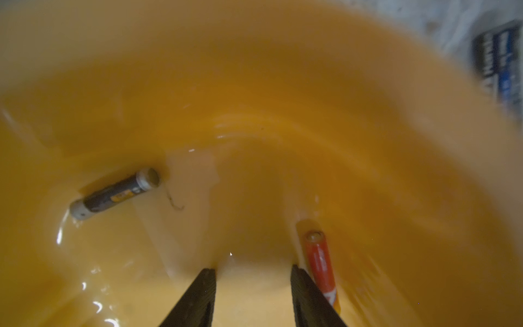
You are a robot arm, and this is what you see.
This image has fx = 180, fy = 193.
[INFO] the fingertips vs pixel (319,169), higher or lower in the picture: lower
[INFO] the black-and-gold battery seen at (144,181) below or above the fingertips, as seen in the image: above
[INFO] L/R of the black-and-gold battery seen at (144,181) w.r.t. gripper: left
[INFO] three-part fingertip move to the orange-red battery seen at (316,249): right by 0.03 m, up by 0.02 m, back by 0.00 m
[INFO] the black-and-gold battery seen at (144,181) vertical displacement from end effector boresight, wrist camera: up by 0.05 m
